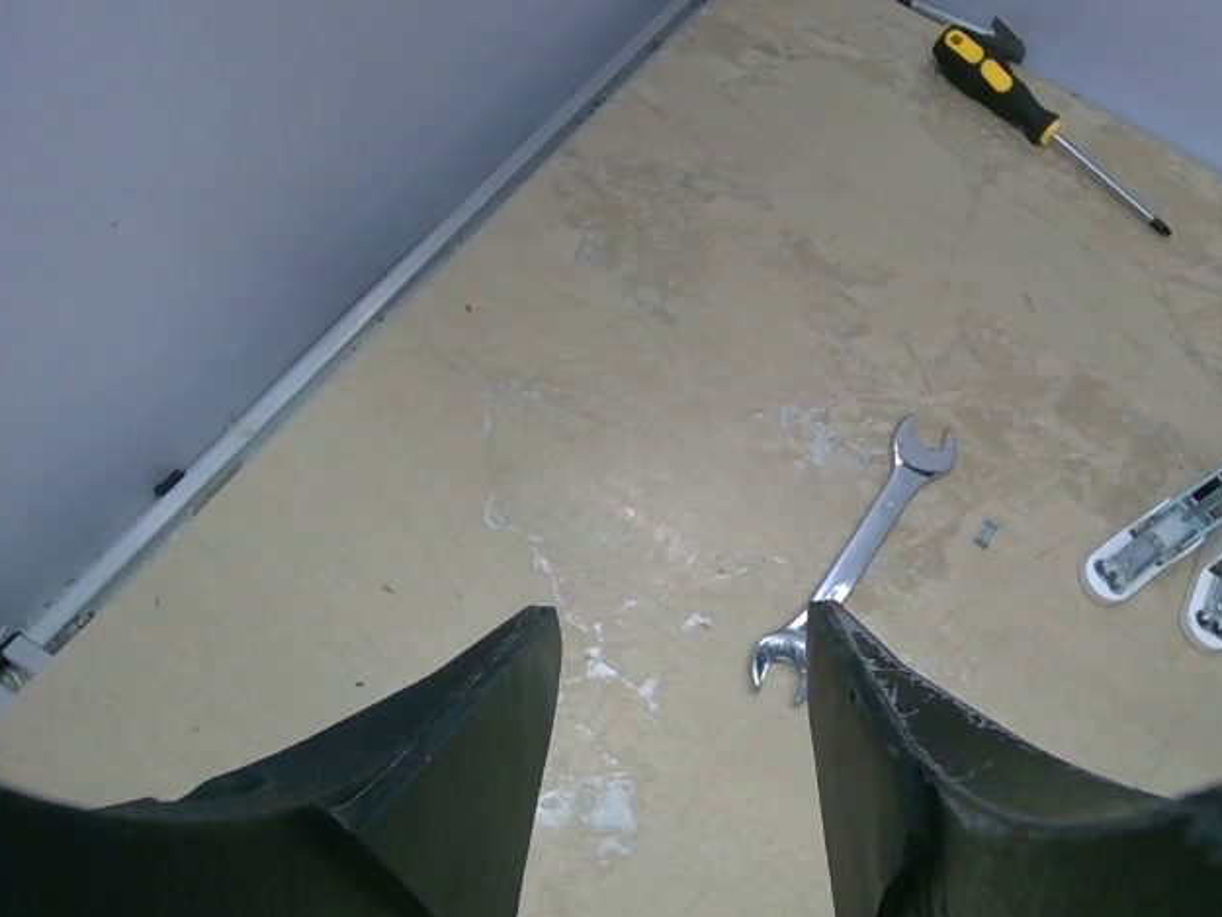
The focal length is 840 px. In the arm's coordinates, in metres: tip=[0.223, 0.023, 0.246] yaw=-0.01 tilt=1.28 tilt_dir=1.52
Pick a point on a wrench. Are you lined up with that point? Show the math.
Wrench: at (919, 460)
Spot straight below the gripper: (628, 773)
Gap right in the image ≈ 0.141 m
Gap up in the image ≈ 0.156 m
Image right, in the arm's axes = (cos(yaw), sin(yaw)) = (cos(-0.01), sin(-0.01)) = (1.000, -0.010)
Image up, in the arm's axes = (-sin(yaw), cos(yaw)) = (0.010, 1.000)
Move = gap right * image right + gap up * image up = 0.141 * (1.000, -0.010) + 0.156 * (0.010, 1.000) = (0.143, 0.155) m
Target = tip + move = (0.223, 0.023) + (0.143, 0.155) = (0.366, 0.178) m
Length of the move = sqrt(0.143^2 + 0.155^2) = 0.211 m
Lined up (within 0.02 m)? 0.211 >= 0.02, so no
